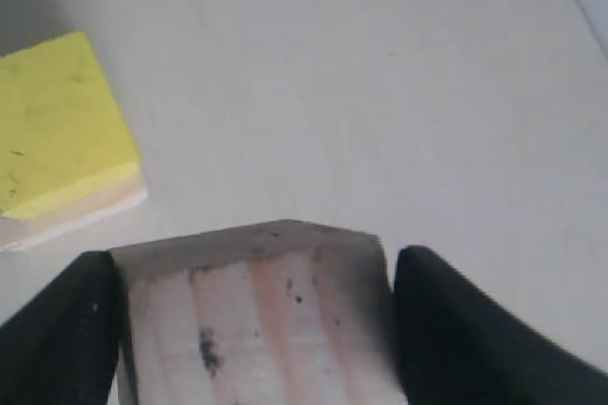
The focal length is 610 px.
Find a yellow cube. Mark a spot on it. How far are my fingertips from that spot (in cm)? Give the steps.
Where the fingertips would meet: at (255, 296), depth ~ 12.0 cm
Yellow cube: at (46, 131), depth ~ 25.2 cm
Ahead = object depth - fingertip depth = 25.2 - 12.0 = 13.2 cm
Right of the fingertips ~ -8.4 cm
Down from the fingertips ~ -3.1 cm
Total distance = sqrt(ahead**2 + right**2 + down**2) = sqrt(13.2**2 + (-8.4)**2 + (-3.1)**2) = 16.0 cm
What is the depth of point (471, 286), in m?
0.100
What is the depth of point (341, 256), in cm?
11.0
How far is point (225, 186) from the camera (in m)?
0.402
